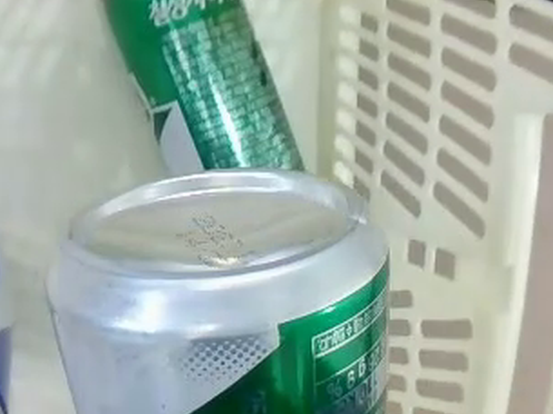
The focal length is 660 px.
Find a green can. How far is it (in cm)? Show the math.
Location: (182, 26)
Edges: (145, 101), (263, 55)
Size in the image = √((263 − 145)² + (101 − 55)²) = 127 px
Actual size ≈ 4.8 cm
Distance from the camera = focal length × actual size / size in the image = 660 × 4.8 / 127 = 24.9 cm
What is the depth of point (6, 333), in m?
0.205
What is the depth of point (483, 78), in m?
0.193
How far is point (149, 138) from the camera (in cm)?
28.2
